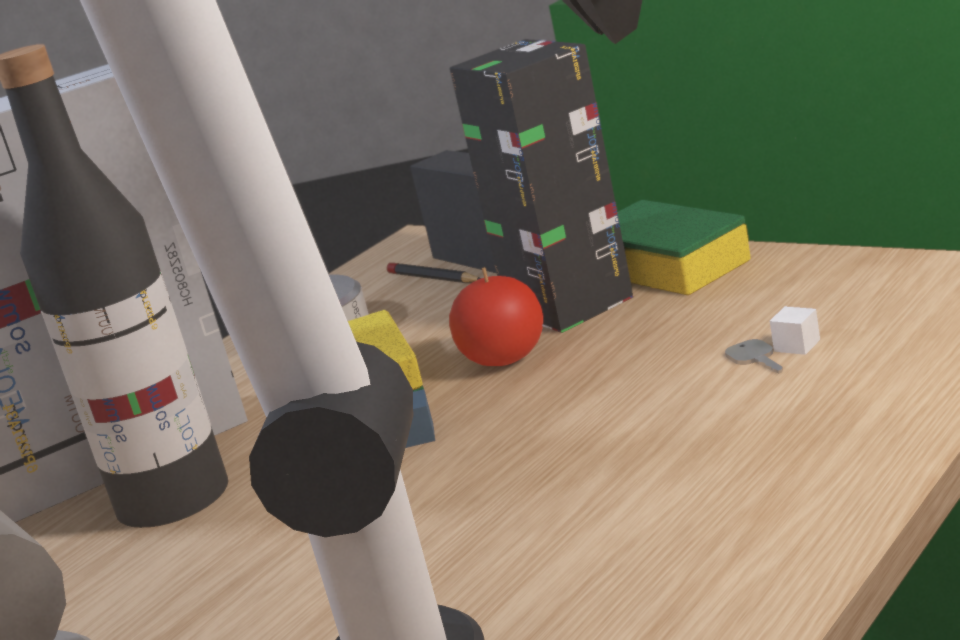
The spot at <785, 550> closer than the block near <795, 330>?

yes

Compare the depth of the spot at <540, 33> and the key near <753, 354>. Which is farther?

the spot at <540, 33>

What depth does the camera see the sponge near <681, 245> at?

105.7 cm

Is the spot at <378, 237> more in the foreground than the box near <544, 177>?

no

